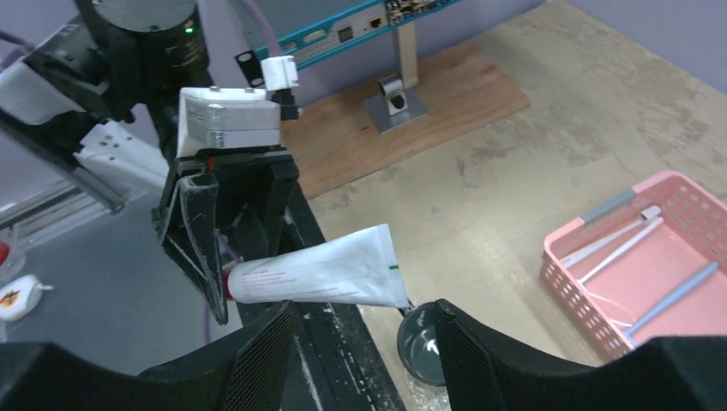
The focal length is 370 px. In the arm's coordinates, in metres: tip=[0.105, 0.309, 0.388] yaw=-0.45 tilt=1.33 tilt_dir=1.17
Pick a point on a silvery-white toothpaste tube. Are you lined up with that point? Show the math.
Silvery-white toothpaste tube: at (344, 271)
Where the gripper would land if lowered vertically: (422, 406)
Offset right in the image ~ -0.023 m
Offset up in the image ~ 0.041 m
Image right, in the arm's axes = (cos(yaw), sin(yaw)) = (cos(-0.45), sin(-0.45)) = (0.900, -0.435)
Image up, in the arm's axes = (-sin(yaw), cos(yaw)) = (0.435, 0.900)
Move = offset right * image right + offset up * image up = -0.023 * (0.900, -0.435) + 0.041 * (0.435, 0.900) = (-0.003, 0.047) m
Goal = tip + move = (0.105, 0.309) + (-0.003, 0.047) = (0.102, 0.356) m
Length of the move = sqrt((-0.003)**2 + 0.047**2) = 0.047 m
Lined up (within 0.02 m)? 0.047 >= 0.02, so no
